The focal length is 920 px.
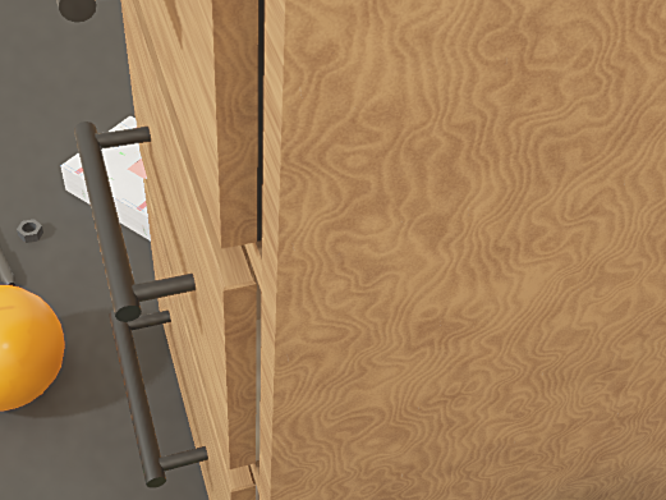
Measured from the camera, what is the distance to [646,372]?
421mm

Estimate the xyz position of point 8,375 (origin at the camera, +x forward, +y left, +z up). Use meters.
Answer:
(0.570, 0.200, -0.077)

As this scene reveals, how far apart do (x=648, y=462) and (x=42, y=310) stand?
38.4 cm

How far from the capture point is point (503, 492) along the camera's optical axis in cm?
47.3

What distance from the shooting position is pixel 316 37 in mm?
220

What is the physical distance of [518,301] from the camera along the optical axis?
33.7 cm

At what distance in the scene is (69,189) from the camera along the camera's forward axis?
751mm

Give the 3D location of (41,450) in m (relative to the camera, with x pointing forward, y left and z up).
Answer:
(0.599, 0.188, -0.130)

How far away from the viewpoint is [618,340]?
387 mm

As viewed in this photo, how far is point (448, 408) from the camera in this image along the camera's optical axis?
1.255 feet

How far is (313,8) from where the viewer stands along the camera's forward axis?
21.3 cm
